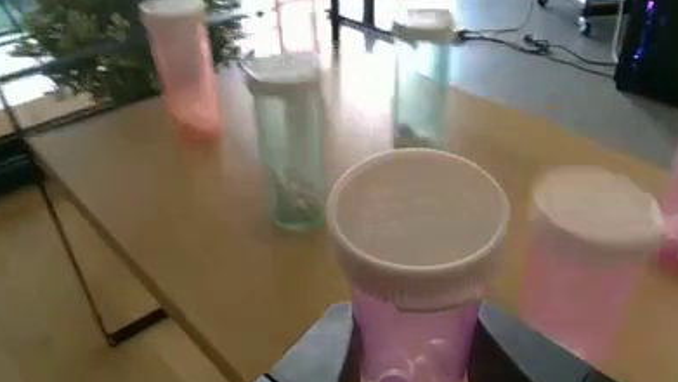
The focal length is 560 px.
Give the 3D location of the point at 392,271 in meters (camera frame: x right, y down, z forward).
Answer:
(0.007, 0.011, 0.075)

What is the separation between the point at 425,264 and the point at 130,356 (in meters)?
0.325

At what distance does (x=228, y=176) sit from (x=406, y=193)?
0.174 meters

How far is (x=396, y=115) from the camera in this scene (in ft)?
0.806

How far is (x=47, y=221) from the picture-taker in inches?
18.60

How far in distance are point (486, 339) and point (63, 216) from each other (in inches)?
18.32

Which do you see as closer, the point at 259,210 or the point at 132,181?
the point at 259,210

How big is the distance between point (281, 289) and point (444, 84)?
11.1 centimetres

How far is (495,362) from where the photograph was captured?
8.1cm

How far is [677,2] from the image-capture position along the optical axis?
7.408 ft

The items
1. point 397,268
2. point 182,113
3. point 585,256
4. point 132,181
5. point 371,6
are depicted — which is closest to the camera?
point 397,268

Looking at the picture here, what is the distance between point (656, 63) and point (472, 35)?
97.7 centimetres

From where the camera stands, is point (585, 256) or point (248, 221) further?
point (248, 221)

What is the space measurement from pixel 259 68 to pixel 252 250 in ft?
0.211

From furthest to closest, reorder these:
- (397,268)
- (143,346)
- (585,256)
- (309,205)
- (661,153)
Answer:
(661,153)
(143,346)
(309,205)
(585,256)
(397,268)

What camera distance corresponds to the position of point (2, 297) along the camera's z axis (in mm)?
400

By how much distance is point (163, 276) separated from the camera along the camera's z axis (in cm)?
19.6

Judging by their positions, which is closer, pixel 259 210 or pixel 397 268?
pixel 397 268

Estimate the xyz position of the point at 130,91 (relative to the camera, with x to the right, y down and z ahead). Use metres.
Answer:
(-0.153, -0.073, 0.425)

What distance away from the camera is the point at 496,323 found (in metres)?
0.091

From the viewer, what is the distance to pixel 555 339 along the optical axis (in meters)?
0.133

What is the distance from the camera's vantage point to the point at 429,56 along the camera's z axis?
0.223 m

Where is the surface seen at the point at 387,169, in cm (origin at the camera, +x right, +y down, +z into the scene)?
(0.8, -0.3, 8.7)
